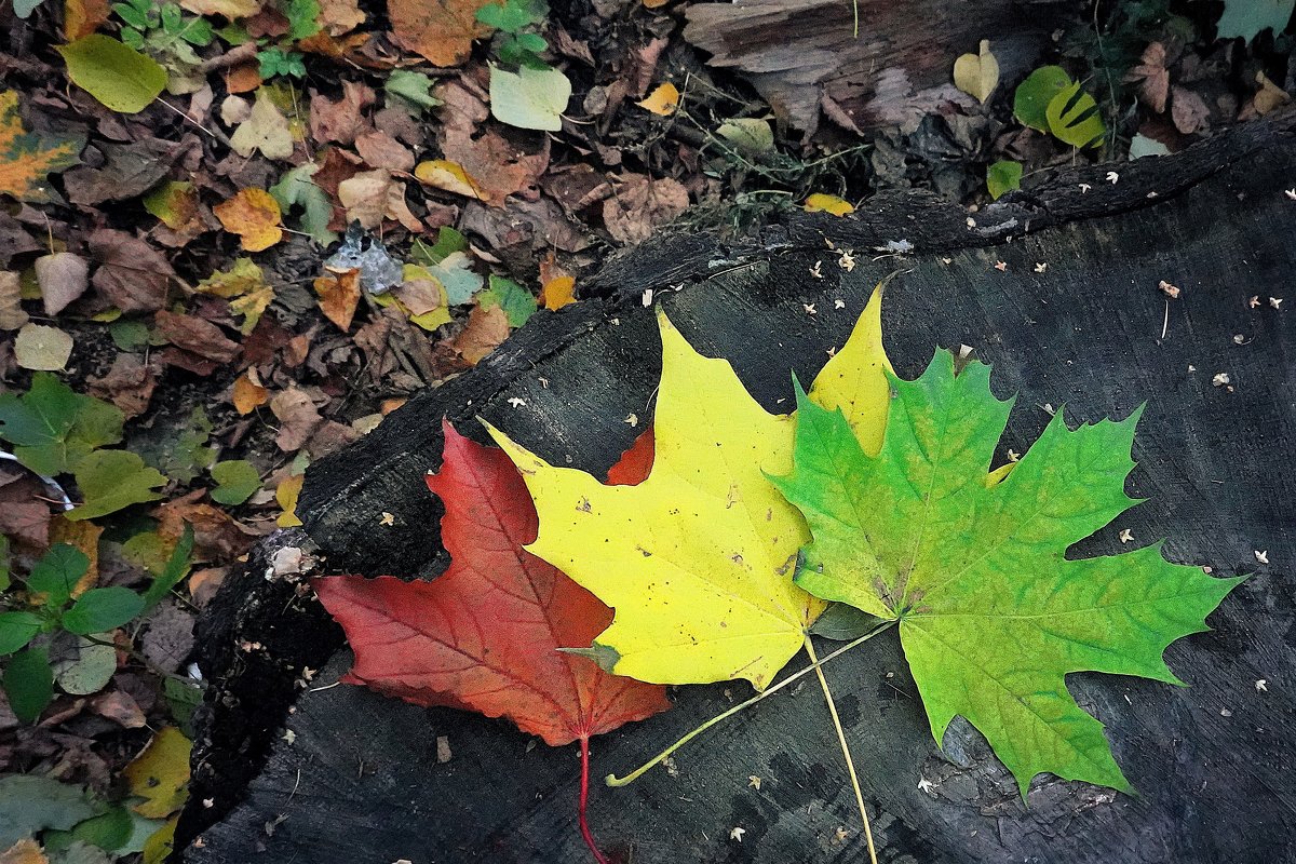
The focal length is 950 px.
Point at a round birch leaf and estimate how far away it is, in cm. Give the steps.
Pixel: (115, 72)
Edges: (59, 46), (157, 93)
Span in pixels = √((157 − 59)² + (93 − 46)²) = 109 px
Actual span ≈ 4.5 cm
Depth = focal length × actual span ÷ span in pixels = 950 × 4.5 ÷ 109 = 39.2 cm
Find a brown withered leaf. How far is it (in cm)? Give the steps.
Pixel: (122, 173)
Edges: (67, 193), (180, 148)
Span in pixels = √((180 − 67)² + (193 − 148)²) = 122 px
Actual span ≈ 5.1 cm
Depth = focal length × actual span ÷ span in pixels = 950 × 5.1 ÷ 122 = 39.7 cm
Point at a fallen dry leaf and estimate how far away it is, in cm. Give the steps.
Pixel: (643, 206)
Edges: (604, 223), (685, 188)
Span in pixels = √((685 − 604)² + (223 − 188)²) = 88 px
Actual span ≈ 4.0 cm
Depth = focal length × actual span ÷ span in pixels = 950 × 4.0 ÷ 88 = 43.2 cm
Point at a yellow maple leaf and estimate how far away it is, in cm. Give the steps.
Pixel: (700, 522)
Edges: (615, 670), (879, 289)
Span in pixels = √((879 − 615)² + (670 − 289)²) = 464 px
Actual span ≈ 12.2 cm
Depth = focal length × actual span ÷ span in pixels = 950 × 12.2 ÷ 464 = 25.0 cm
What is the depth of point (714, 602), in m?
0.250
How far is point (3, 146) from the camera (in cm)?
38.3
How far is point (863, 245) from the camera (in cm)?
29.0
